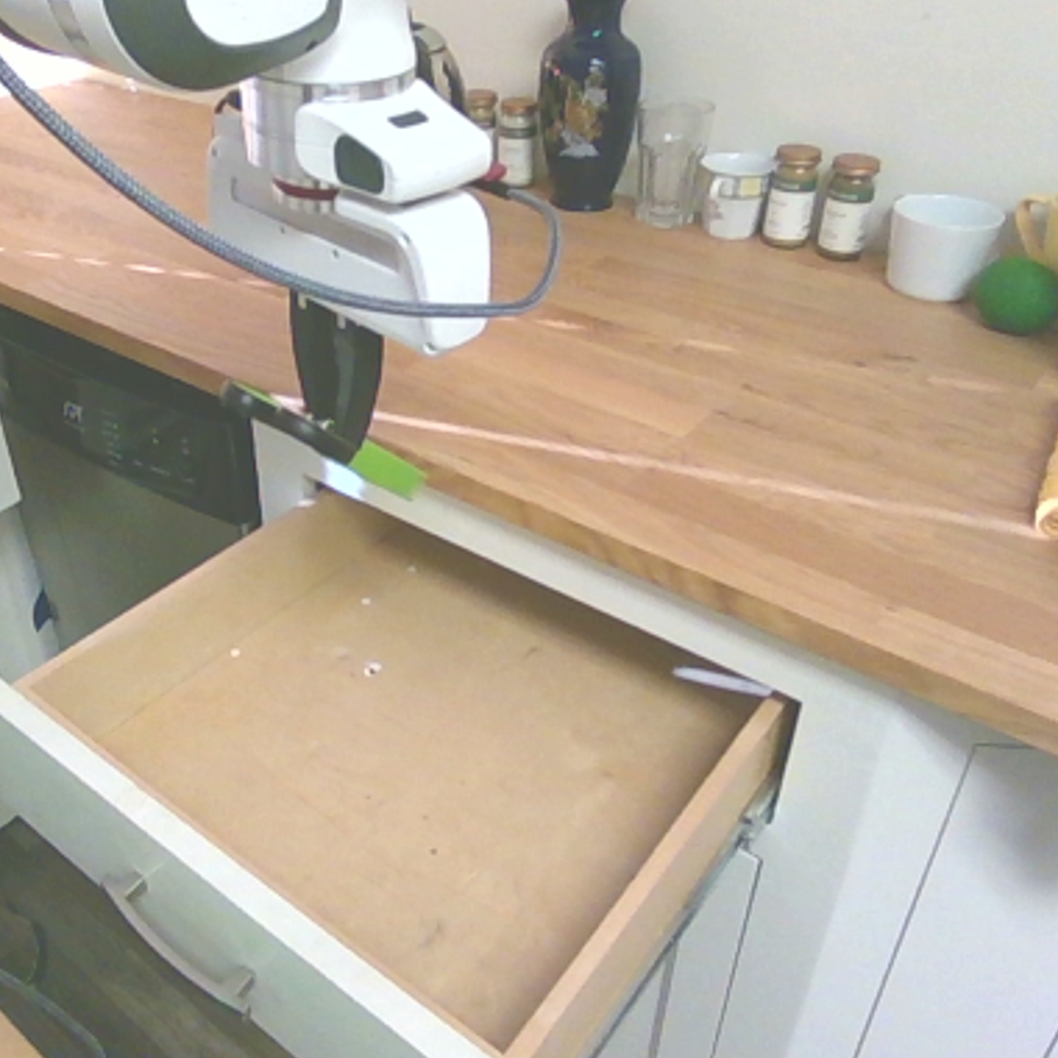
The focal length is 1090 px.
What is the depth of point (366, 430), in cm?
65.2
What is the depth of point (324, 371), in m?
0.635
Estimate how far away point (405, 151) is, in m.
0.496
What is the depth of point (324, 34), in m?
0.474
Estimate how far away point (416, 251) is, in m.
0.513
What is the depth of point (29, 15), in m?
0.478
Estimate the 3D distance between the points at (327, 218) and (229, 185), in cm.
8.4
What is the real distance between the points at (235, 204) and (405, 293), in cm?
14.1
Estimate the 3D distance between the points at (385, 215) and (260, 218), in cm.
11.8
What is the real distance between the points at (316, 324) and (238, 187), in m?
0.089
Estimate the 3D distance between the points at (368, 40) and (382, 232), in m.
0.089
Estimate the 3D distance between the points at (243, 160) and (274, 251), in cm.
5.2
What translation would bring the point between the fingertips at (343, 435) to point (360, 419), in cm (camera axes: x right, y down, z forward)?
1.1, -0.9, -1.9
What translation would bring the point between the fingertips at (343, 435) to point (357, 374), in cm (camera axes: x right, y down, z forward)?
1.0, -3.3, -4.5
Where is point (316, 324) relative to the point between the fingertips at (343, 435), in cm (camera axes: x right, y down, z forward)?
-1.4, -6.2, -4.3
